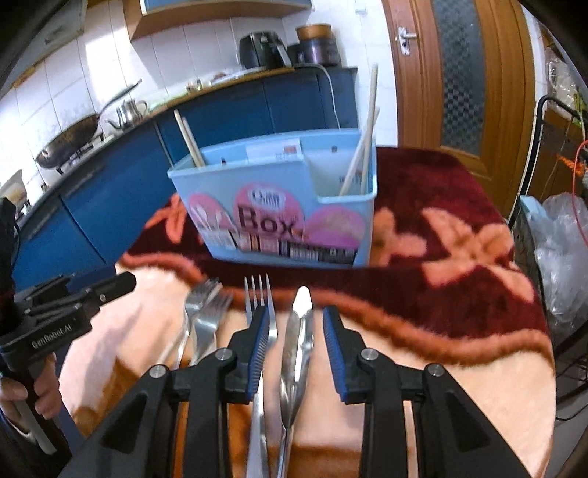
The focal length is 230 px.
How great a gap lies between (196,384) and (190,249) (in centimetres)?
25.8

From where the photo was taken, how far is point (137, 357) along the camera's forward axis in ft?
0.575

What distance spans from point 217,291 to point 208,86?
2.361ft

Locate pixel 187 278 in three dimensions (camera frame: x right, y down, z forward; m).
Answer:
(-0.123, 0.027, 0.240)

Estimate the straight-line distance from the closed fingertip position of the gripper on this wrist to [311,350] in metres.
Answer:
0.046

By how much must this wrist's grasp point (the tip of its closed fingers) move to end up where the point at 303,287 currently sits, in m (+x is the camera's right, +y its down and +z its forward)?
(0.007, -0.008, 0.068)

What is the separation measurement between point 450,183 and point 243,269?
328 millimetres

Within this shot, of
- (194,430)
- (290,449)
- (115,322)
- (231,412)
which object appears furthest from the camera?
(115,322)

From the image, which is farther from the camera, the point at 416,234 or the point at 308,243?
the point at 416,234

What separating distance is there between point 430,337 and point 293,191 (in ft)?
0.510

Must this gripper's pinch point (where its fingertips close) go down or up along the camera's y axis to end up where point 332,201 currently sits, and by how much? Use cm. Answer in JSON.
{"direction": "up", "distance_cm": 7.6}

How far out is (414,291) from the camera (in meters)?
0.175

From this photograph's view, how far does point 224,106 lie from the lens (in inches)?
26.20

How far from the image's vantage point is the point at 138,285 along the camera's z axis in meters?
0.249

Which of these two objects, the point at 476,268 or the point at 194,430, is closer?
the point at 194,430

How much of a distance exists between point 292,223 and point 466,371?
18.8 cm

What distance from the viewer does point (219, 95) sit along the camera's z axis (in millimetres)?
628

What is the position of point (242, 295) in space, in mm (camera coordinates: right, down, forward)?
(-49, 38, 208)

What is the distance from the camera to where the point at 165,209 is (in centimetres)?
38.1

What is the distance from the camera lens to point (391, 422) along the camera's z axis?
0.148ft

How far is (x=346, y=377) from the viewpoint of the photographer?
71 mm

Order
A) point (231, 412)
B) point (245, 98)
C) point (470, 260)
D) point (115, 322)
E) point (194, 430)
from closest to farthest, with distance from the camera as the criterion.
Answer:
point (194, 430) → point (231, 412) → point (470, 260) → point (115, 322) → point (245, 98)

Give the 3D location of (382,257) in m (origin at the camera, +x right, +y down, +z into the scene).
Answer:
(0.095, 0.002, 0.231)

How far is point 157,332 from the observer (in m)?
0.194

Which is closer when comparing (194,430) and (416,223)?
(194,430)

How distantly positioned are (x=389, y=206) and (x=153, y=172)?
698mm

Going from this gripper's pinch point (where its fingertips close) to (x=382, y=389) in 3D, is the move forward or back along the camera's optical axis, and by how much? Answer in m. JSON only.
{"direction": "back", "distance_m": 0.070}
